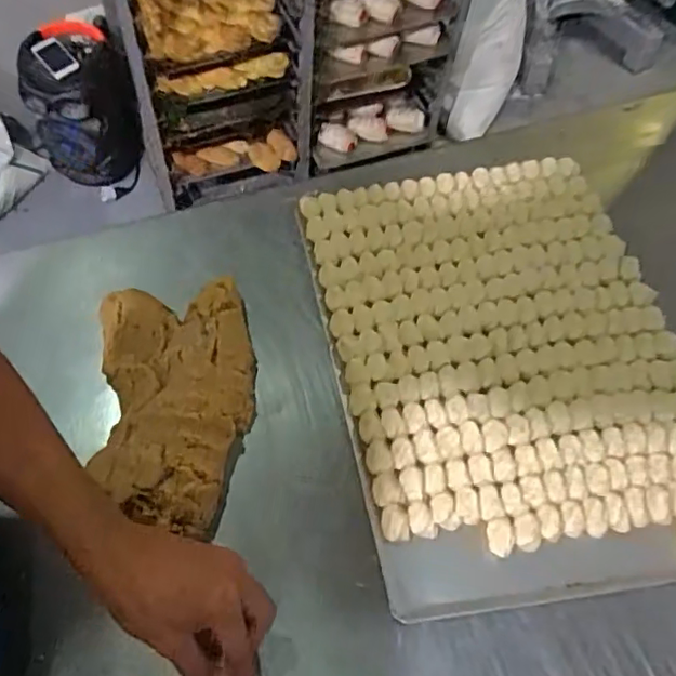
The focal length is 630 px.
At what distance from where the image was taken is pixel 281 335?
669mm

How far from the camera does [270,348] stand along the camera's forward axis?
0.660 metres

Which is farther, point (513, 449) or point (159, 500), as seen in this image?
point (513, 449)

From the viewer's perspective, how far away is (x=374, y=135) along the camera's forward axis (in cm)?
188.6

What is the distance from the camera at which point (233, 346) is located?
0.624 meters

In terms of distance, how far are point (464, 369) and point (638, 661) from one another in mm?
280

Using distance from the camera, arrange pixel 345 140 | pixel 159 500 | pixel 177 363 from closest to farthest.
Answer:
pixel 159 500 < pixel 177 363 < pixel 345 140

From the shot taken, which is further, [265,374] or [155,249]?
[155,249]

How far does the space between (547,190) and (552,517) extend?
1.266 ft

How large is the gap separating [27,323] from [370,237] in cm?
41.7

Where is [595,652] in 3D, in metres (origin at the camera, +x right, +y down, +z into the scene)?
(0.205, 0.258, 0.555)

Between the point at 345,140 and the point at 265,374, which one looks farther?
the point at 345,140

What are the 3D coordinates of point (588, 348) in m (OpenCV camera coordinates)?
(0.245, 0.011, 0.683)

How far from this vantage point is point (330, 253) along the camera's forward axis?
72.7cm

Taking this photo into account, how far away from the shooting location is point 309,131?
181.3 centimetres

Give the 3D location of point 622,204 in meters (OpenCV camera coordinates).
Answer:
(0.347, -0.166, 0.862)

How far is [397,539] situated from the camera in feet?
1.892

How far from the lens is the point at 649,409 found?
658mm

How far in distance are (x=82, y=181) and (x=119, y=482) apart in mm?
1677

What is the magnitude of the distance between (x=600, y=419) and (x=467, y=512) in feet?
0.536

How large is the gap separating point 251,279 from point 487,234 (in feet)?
0.884

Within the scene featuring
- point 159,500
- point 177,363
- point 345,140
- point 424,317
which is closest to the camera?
point 159,500

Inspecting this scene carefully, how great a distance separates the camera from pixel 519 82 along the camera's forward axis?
2436 millimetres
